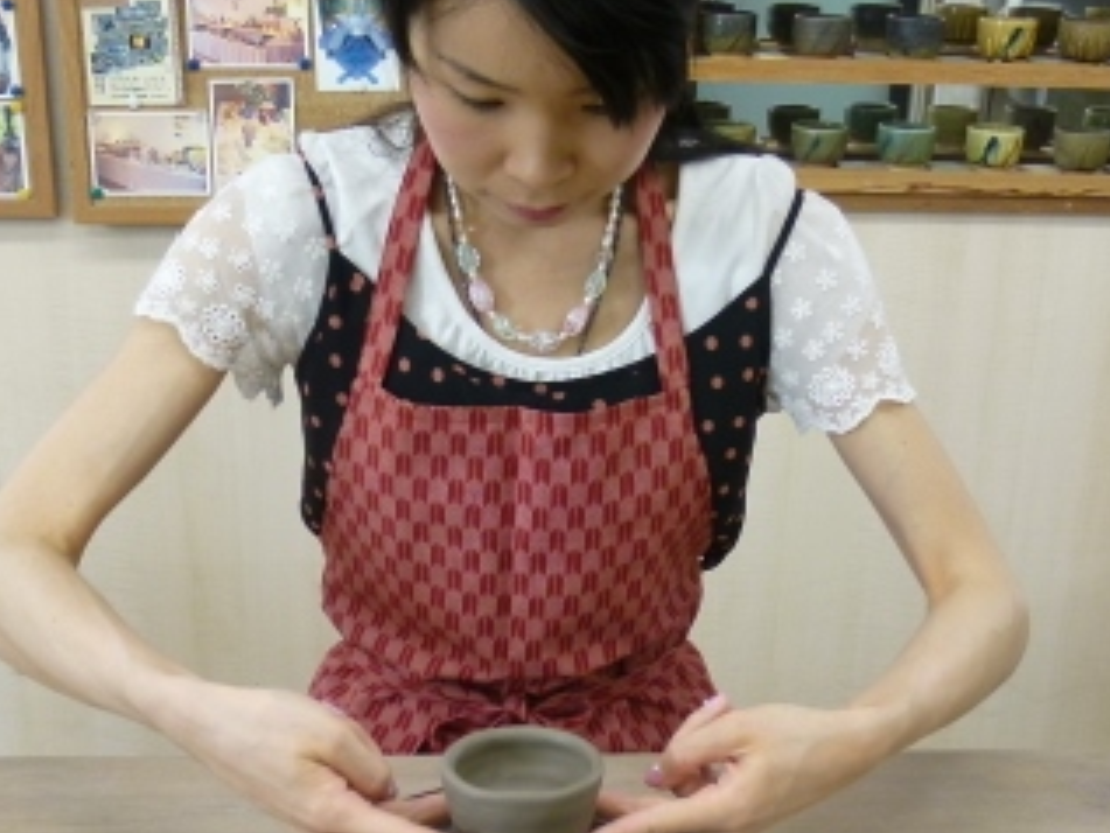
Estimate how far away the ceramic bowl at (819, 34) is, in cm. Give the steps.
Endpoints: (790, 34), (854, 34)
Actual size ≈ 7.7 cm
Size in the image = 854 - 790 = 64 px
Focal length ≈ 1550 px
Distance = focal length × actual size / size in the image = 1550 × 7.7 / 64 = 186.5 cm
